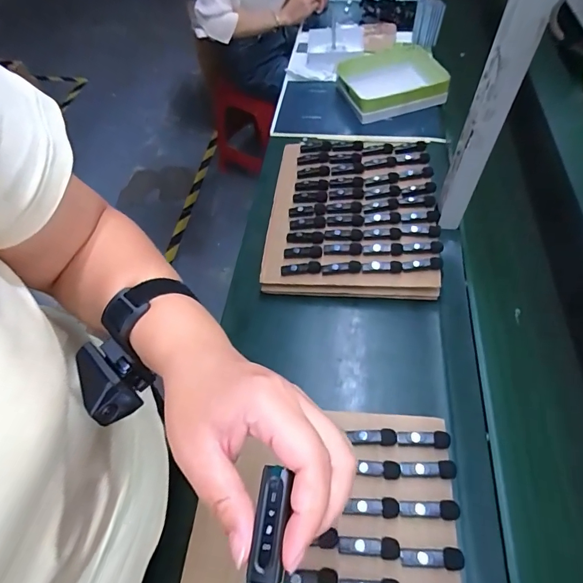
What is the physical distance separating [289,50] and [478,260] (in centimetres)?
113.2

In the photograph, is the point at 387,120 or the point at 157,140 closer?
the point at 387,120

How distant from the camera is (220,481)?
205 mm

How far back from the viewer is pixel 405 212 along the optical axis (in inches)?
26.67

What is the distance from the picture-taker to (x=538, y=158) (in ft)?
2.005

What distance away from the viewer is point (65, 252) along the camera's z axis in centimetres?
31.6

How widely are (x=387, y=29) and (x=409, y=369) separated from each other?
1.046 m

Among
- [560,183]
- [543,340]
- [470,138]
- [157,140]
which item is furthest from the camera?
[157,140]

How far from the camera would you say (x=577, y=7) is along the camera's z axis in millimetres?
340

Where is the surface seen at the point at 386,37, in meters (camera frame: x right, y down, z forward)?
(0.284, -0.760, 1.088)

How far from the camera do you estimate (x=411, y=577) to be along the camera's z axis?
1.436 feet

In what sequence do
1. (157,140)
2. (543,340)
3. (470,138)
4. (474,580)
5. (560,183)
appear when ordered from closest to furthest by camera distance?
(474,580), (470,138), (543,340), (560,183), (157,140)

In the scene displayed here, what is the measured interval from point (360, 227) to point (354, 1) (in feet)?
3.339

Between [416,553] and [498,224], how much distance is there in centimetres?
48.6

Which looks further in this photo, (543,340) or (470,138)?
(543,340)

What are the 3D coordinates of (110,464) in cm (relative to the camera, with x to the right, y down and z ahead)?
(-13.9, 13.2, 34.0)

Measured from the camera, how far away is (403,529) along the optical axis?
0.460 meters

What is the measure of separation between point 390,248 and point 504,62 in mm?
312

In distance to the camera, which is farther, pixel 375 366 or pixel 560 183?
pixel 560 183

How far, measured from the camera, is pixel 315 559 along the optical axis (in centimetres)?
45.7

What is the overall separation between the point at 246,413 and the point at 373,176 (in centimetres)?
62.4

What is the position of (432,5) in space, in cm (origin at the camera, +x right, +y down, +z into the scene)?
(36.6, -74.2, 92.5)

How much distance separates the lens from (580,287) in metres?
0.814
